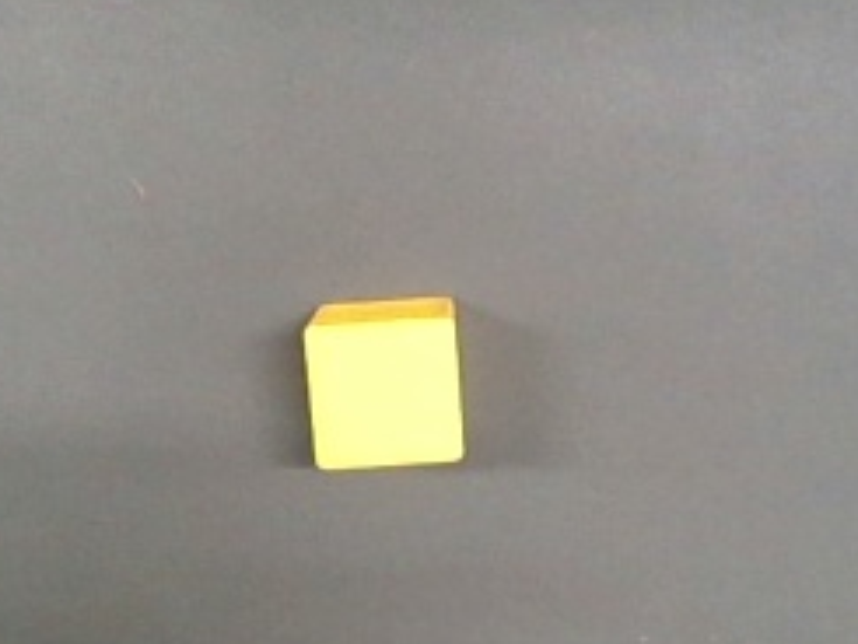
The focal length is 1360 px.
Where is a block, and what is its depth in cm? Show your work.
Position in the image: (376, 358)
Edge pixels: (311, 388), (457, 379)
Size in the image = sqrt((457 - 311)**2 + (388 - 379)**2) = 146 px
Physical size ~ 4.9 cm
Depth = focal length * physical size / size in the image = 1360 * 4.9 / 146 = 45.6 cm
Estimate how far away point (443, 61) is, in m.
0.477
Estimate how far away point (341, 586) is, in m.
0.519
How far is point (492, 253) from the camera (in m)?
0.491
